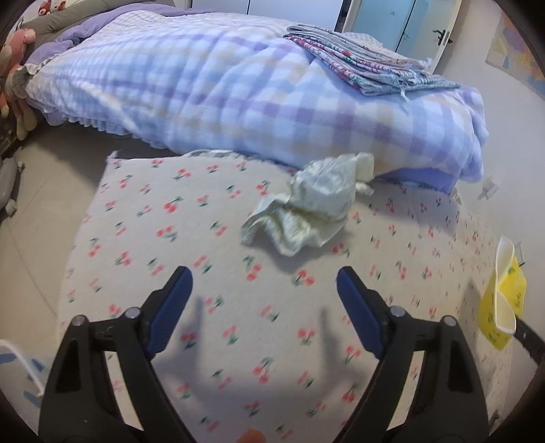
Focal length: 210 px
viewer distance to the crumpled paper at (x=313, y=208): 5.8 in
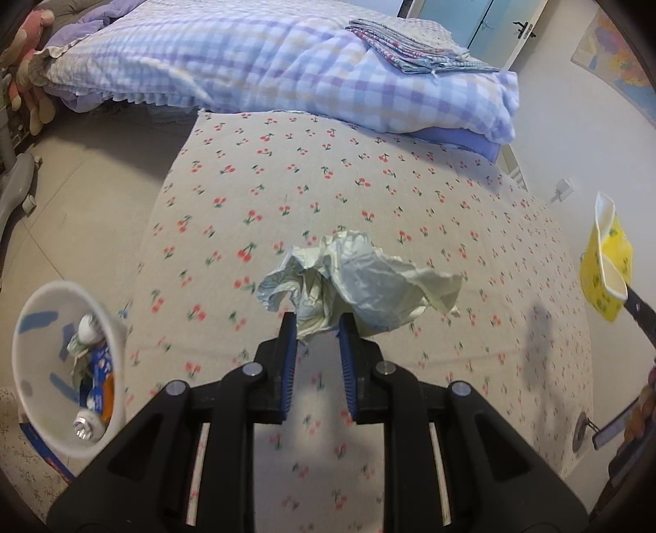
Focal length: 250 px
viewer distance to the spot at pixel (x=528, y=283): 10.7 in
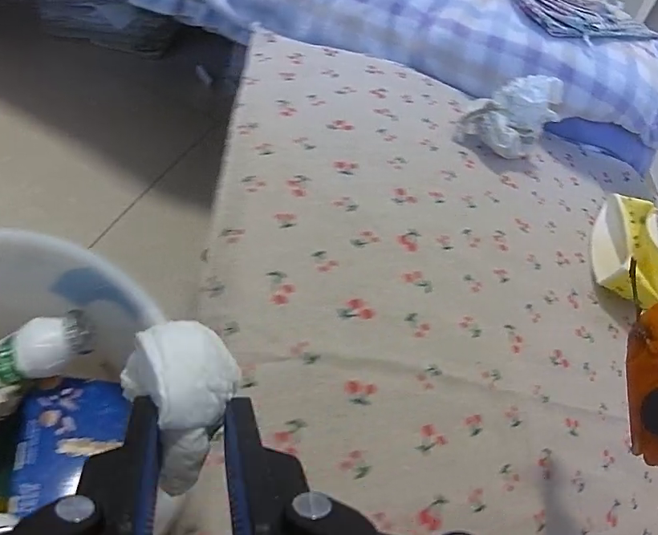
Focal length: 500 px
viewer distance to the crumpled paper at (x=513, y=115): 15.2 in
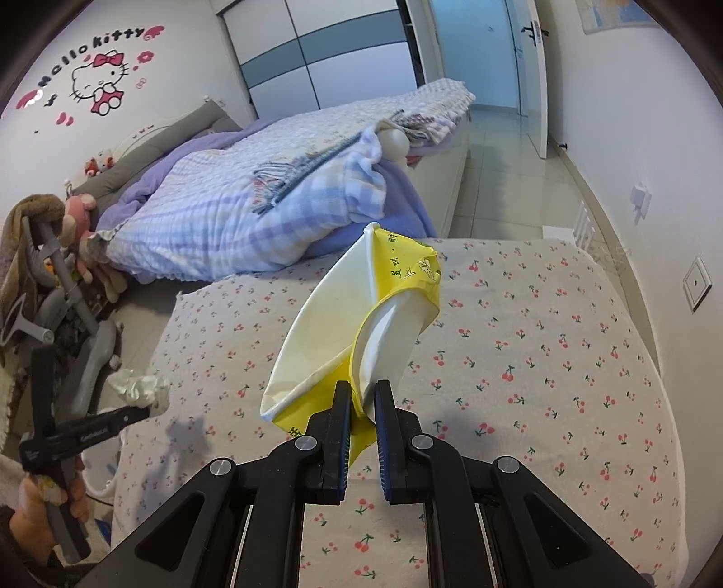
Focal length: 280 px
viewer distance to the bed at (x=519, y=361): 10.1 in
